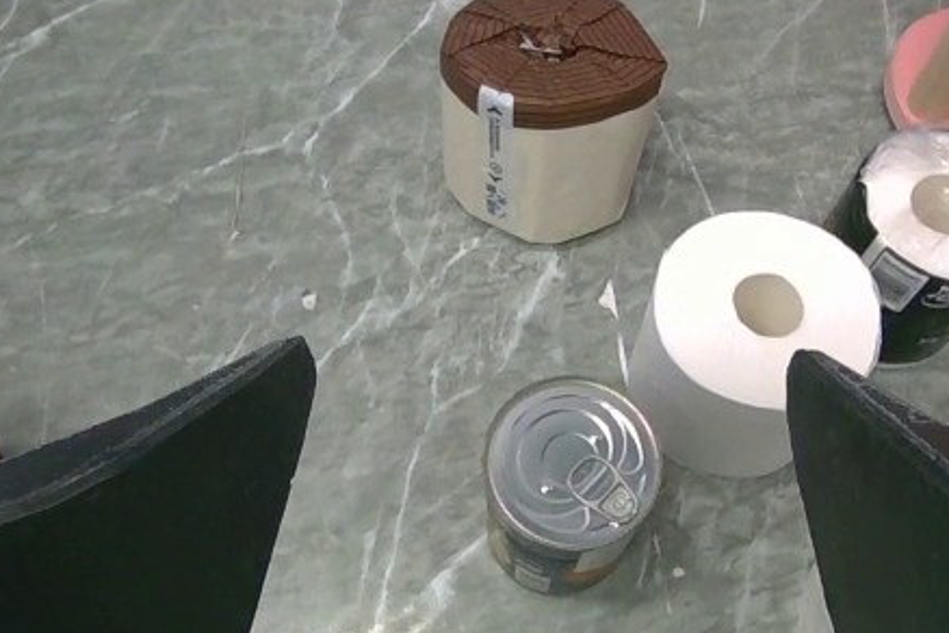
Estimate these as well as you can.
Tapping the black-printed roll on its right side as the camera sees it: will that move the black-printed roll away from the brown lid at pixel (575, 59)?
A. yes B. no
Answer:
B
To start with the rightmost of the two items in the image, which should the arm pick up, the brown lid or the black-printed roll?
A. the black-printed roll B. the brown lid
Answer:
A
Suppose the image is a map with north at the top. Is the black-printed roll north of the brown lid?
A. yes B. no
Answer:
B
